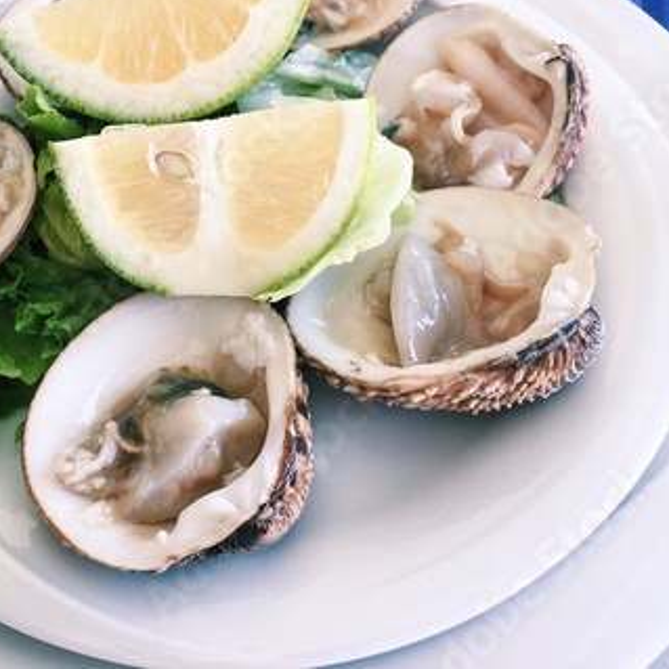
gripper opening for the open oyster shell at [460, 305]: 6 centimeters.
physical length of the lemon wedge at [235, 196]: 7 centimeters.
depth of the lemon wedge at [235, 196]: 36 centimeters.
